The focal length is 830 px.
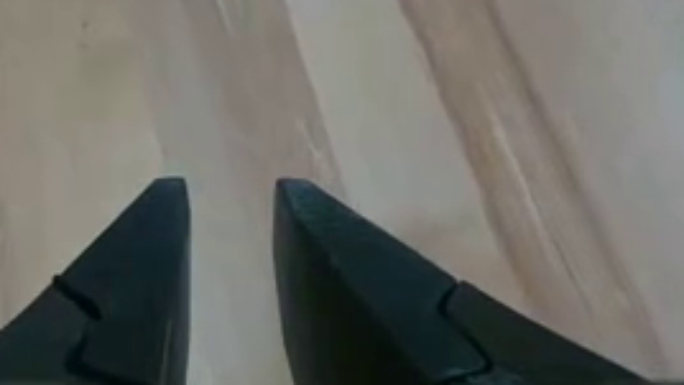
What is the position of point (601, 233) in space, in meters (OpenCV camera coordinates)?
(0.061, 0.009, 0.222)

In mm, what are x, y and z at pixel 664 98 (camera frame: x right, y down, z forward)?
(81, -25, 231)

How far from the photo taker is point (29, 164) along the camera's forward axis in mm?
213

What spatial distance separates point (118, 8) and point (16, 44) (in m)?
0.03

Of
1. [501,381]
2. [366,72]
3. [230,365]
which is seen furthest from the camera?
[366,72]

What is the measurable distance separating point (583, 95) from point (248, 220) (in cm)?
9.2

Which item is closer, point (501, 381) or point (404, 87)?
point (501, 381)

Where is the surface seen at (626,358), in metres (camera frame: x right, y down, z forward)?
(0.064, 0.037, 0.215)

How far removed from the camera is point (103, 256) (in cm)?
8.0

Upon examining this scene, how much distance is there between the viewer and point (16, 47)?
221 millimetres

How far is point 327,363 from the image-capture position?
0.09 m

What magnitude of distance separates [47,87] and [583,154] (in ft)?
0.46

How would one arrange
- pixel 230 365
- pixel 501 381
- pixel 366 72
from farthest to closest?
pixel 366 72 → pixel 230 365 → pixel 501 381

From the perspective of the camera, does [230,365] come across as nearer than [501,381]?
No

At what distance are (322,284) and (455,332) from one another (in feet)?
0.06

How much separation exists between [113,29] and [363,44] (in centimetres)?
7.0

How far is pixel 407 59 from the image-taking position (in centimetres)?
22.9

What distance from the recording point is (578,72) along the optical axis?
231 mm

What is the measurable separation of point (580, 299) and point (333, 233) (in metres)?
0.14

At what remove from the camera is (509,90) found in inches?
9.00

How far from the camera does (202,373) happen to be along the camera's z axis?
20.6 centimetres

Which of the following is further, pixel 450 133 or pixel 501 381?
pixel 450 133

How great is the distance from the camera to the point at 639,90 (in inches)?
9.10
